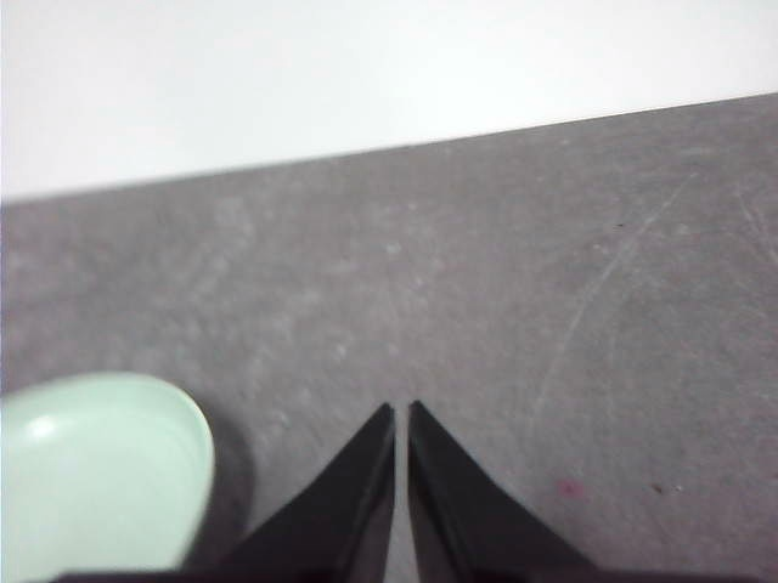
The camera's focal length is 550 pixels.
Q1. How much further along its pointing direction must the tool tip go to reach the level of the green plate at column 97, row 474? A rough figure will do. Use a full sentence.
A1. Projected onto the approach axis, the distance from the fingertips to the green plate at column 97, row 474 comes to 0.14 m.

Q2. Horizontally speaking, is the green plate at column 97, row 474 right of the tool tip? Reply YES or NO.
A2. NO

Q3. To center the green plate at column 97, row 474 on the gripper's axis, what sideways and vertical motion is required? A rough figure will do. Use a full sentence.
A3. The sideways and vertical offset from the gripper's axis to the green plate at column 97, row 474 is 0.17 m to the left and 0.13 m down.

